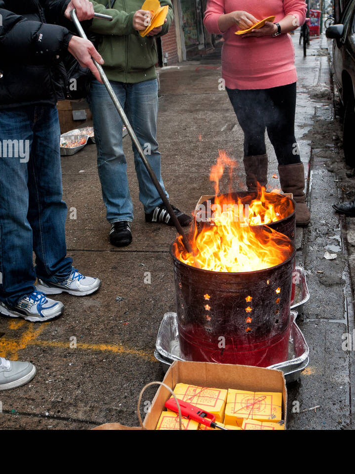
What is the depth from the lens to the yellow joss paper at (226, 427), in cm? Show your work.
Edge pixels: (197, 426), (241, 428)
Actual size parallel to the image plane ≈ 20.6 cm
Size in the image = √((241 − 197)² + (428 − 426)²) = 44 px
Focal length ≈ 460 px
Distance from the camera = focal length × actual size / size in the image = 460 × 20.6 / 44 = 215.4 cm
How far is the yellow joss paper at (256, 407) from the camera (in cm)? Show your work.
Edge pixels: (225, 406), (281, 410)
Actual size parallel to the image plane ≈ 27.5 cm
Size in the image = √((281 − 225)² + (410 − 406)²) = 56 px
Distance from the camera = focal length × actual size / size in the image = 460 × 27.5 / 56 = 225.9 cm
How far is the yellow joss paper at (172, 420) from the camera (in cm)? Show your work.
Edge pixels: (157, 424), (199, 424)
Actual size parallel to the image plane ≈ 19.8 cm
Size in the image = 199 − 157 = 42 px
Distance from the camera = focal length × actual size / size in the image = 460 × 19.8 / 42 = 216.9 cm
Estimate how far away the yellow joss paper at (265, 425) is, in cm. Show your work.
Edge pixels: (241, 424), (284, 424)
Actual size parallel to the image plane ≈ 19.7 cm
Size in the image = 284 − 241 = 43 px
Distance from the camera = focal length × actual size / size in the image = 460 × 19.7 / 43 = 210.7 cm
